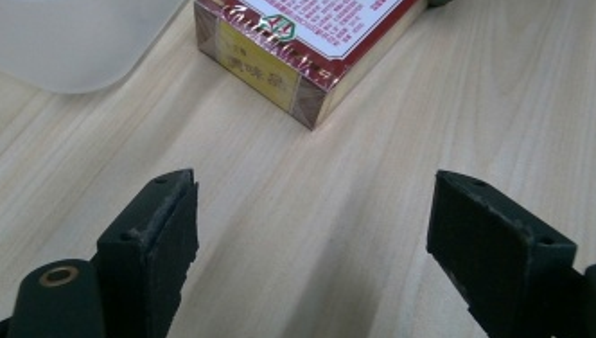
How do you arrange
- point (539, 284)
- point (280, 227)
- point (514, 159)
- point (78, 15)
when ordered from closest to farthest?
point (539, 284), point (78, 15), point (280, 227), point (514, 159)

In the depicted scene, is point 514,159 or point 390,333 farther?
point 514,159

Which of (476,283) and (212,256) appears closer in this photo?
(476,283)

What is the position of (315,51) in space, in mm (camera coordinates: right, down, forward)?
(6, -40, 134)

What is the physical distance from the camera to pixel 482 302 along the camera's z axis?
0.261ft

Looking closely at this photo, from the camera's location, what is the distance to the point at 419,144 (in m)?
0.151

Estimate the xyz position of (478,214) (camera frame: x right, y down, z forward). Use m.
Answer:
(0.037, 0.009, 0.081)

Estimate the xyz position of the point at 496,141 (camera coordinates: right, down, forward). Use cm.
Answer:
(7.9, -1.1, 15.8)

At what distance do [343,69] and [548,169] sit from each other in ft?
0.301

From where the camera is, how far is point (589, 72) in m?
0.184

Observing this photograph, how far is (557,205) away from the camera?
14.9 centimetres

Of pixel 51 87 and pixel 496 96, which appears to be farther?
pixel 496 96

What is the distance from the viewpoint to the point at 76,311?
53 mm

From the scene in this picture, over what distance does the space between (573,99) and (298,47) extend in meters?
0.127

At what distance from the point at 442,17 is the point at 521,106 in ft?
0.181

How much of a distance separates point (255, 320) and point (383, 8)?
0.394ft

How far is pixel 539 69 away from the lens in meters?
0.181

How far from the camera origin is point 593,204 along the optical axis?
152 mm

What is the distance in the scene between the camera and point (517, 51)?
0.184 metres

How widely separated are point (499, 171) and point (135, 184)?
0.436 feet

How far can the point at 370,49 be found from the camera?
0.141 meters

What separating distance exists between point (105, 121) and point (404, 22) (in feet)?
0.404

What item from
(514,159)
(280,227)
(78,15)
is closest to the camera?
(78,15)
